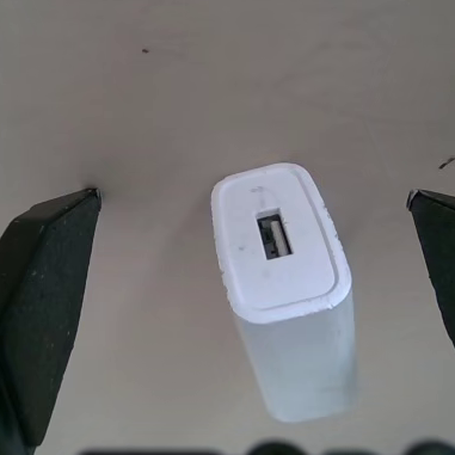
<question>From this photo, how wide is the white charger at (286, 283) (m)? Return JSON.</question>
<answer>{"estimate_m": 0.023}</answer>
